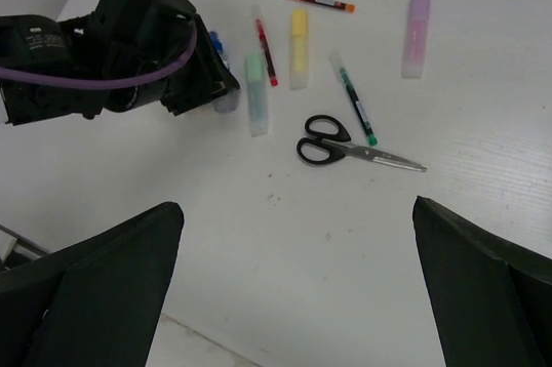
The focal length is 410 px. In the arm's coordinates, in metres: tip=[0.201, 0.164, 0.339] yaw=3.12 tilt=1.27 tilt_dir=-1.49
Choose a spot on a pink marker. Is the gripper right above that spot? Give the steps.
Pink marker: at (419, 7)
Spot straight below the gripper: (396, 279)
Gap right in the picture ~ 0.058 m
Gap up in the picture ~ 0.323 m
Picture right, in the arm's axes = (cos(yaw), sin(yaw)) = (cos(3.12), sin(3.12)) = (-1.000, 0.022)
Picture up, in the arm's axes = (-sin(yaw), cos(yaw)) = (-0.022, -1.000)
Move = gap right * picture right + gap up * picture up = 0.058 * (-1.000, 0.022) + 0.323 * (-0.022, -1.000) = (-0.065, -0.322) m
New position = tip + move = (0.201, 0.164) + (-0.065, -0.322) = (0.136, -0.158) m
Length of the move = sqrt((-0.065)**2 + (-0.322)**2) = 0.328 m
Lined up (within 0.02 m)? 0.328 >= 0.02, so no
